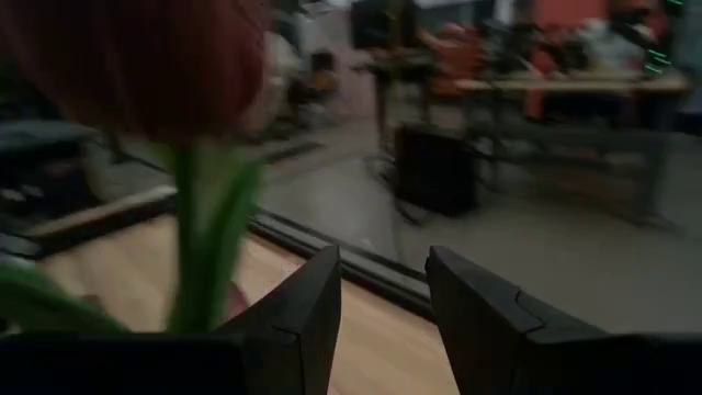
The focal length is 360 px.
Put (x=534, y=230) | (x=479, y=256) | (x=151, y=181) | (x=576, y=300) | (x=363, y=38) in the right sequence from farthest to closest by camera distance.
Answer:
(x=151, y=181)
(x=363, y=38)
(x=534, y=230)
(x=479, y=256)
(x=576, y=300)

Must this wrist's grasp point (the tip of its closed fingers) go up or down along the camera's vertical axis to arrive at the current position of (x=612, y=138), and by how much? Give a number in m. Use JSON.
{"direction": "up", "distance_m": 0.387}

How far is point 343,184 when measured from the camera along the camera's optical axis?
9.833ft

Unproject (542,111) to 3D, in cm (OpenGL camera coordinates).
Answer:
(134.7, 62.6, -253.1)

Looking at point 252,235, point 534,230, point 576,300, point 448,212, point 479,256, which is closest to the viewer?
point 252,235

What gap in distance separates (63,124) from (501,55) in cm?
264.1

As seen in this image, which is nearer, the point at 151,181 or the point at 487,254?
the point at 487,254

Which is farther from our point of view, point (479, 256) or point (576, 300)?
point (479, 256)

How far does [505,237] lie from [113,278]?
1948mm

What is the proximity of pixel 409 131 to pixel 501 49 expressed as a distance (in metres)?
1.01

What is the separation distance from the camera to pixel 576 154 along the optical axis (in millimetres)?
2832

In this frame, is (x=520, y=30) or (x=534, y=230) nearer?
(x=534, y=230)

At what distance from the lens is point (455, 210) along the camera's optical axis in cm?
230.4

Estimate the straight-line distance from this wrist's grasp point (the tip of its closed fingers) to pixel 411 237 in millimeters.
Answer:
2053

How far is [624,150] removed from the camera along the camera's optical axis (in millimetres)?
2156

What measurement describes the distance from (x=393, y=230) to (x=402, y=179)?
45.4 cm

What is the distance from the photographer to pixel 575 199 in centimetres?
240.5

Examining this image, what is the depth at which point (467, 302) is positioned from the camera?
0.08m

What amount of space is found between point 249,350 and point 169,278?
55.8cm

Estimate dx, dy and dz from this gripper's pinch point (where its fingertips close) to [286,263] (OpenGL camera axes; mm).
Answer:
(-112, -79, -424)

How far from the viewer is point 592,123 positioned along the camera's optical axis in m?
2.33

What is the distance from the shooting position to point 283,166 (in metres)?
3.58

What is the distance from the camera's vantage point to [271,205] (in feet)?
9.01

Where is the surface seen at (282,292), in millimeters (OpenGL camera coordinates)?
(-15, -19, -73)

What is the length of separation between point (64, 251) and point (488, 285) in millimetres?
764

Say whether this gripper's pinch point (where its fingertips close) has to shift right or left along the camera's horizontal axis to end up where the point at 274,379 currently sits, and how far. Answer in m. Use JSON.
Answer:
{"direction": "left", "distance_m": 0.021}

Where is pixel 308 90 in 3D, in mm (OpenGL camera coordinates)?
(-637, 1513, -4969)
